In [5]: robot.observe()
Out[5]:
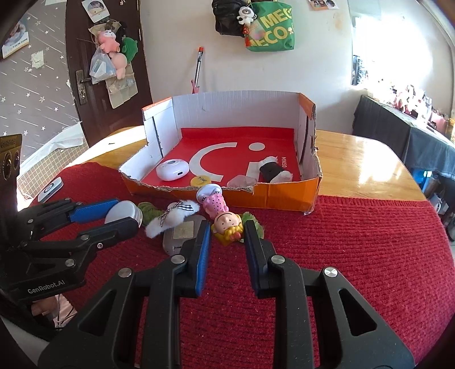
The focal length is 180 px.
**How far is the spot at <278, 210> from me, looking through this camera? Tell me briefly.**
8.3 in from the camera.

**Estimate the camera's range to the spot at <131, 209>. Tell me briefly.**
Looks like 5.5 in.

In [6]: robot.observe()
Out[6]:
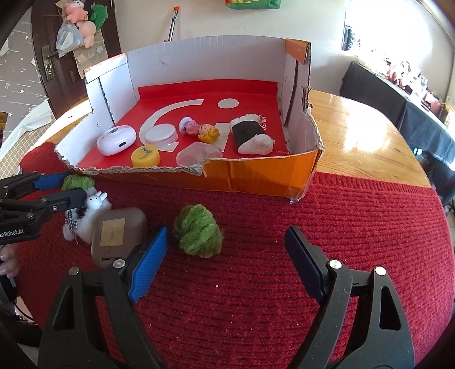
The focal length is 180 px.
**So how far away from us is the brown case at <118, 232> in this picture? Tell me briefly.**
That's 4.2 in.

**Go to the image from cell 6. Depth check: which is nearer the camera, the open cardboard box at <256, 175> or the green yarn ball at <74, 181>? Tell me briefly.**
The open cardboard box, it seems.

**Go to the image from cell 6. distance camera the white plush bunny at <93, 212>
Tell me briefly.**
Its depth is about 4.8 in.

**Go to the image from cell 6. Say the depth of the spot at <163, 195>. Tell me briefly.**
5.8 in or so.

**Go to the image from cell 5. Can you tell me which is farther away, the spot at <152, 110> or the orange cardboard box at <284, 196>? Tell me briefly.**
The farther one is the spot at <152, 110>.

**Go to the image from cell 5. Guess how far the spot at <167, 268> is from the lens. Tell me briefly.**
That's 2.8 in.

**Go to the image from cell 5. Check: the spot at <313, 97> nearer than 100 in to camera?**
Yes.

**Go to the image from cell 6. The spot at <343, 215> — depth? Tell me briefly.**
5.0 in from the camera.

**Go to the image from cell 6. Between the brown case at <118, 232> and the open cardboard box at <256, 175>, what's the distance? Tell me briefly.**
Roughly 4.1 in in a straight line.

